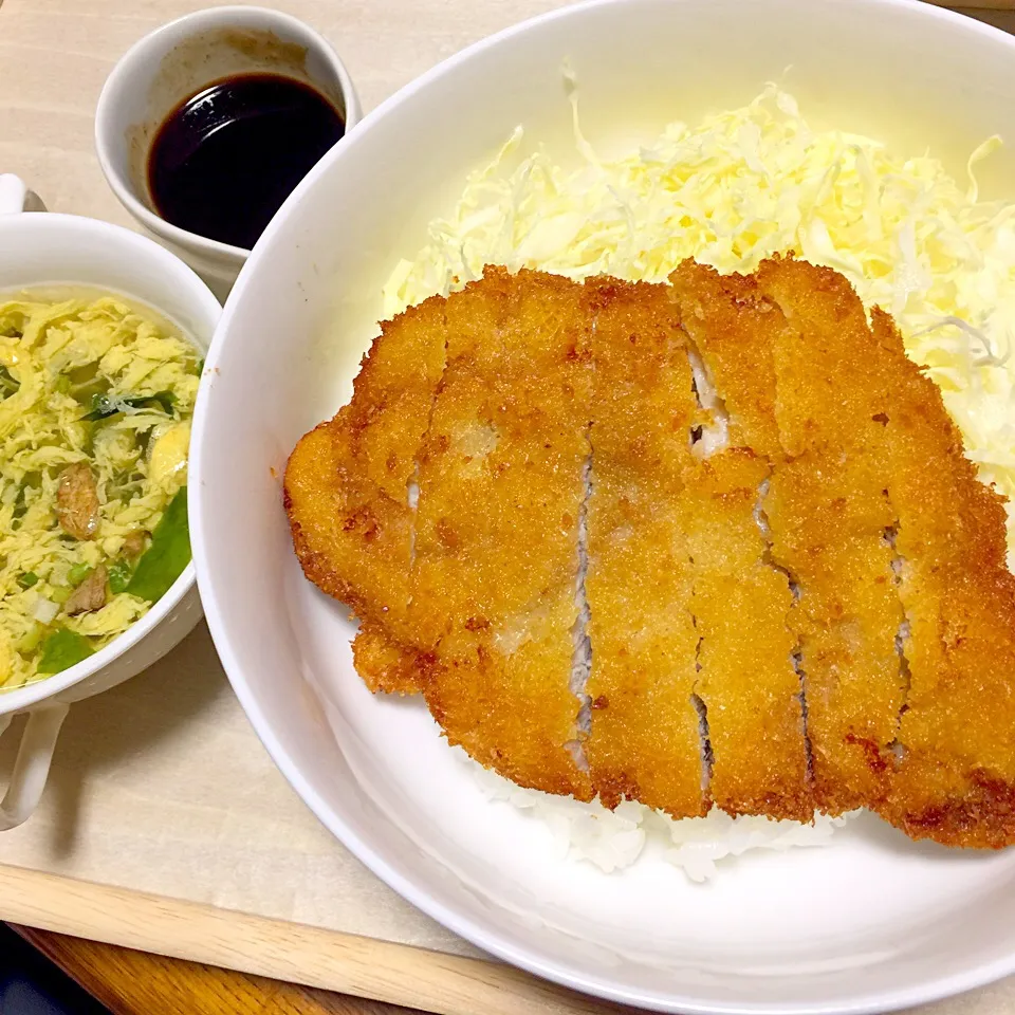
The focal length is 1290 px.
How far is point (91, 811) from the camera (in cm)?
32.8
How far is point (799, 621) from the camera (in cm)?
28.4
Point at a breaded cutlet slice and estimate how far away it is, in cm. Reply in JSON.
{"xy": [835, 529], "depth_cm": 28.5}
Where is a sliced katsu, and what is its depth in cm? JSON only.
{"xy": [640, 555], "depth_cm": 28.6}
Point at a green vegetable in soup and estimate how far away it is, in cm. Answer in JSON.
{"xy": [164, 552], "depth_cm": 32.4}
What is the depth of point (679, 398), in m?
0.29
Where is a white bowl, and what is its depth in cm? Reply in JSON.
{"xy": [186, 76], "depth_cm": 36.9}
